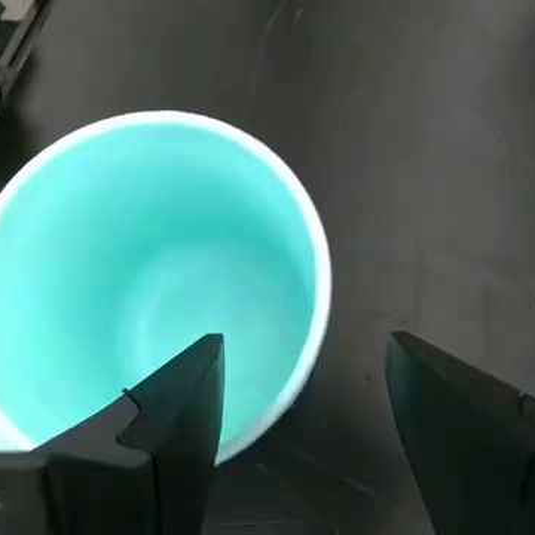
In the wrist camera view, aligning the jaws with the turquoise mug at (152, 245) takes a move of 4.8 centimeters left and 0.4 centimeters up.
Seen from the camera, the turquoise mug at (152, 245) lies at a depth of 17.0 centimeters.
